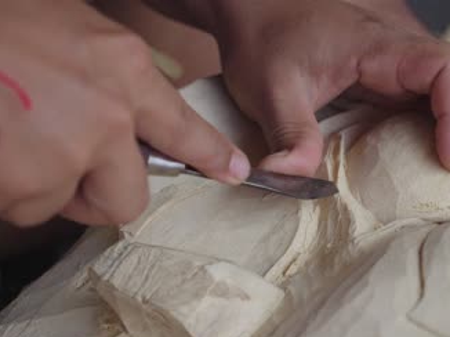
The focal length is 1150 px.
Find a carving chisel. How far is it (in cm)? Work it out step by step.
Location: (253, 180)
Opposite edges: (144, 159), (336, 192)
Apparent size = sqrt((336 - 144)^2 + (192 - 159)^2) = 195 px
Real size ≈ 10.5 cm
Depth = focal length * real size / apparent size = 1150 * 10.5 / 195 = 61.9 cm
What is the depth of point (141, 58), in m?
0.52
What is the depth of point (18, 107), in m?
0.47
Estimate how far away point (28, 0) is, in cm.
49.0
